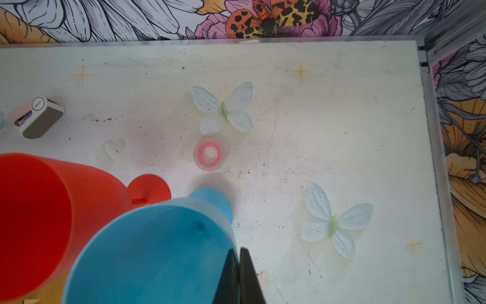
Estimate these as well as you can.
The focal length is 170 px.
From the image, the width of the small tape roll is estimated at 5.2 cm.
The picture puts the small tape roll at a depth of 27.5 cm.
